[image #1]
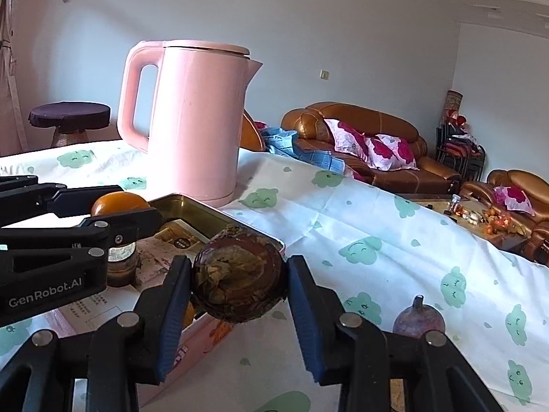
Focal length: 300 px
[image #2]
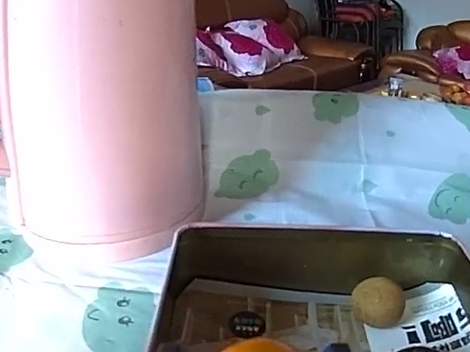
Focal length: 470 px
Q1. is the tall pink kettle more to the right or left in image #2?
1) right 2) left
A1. 2)

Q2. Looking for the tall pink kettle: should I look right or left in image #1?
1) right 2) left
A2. 2)

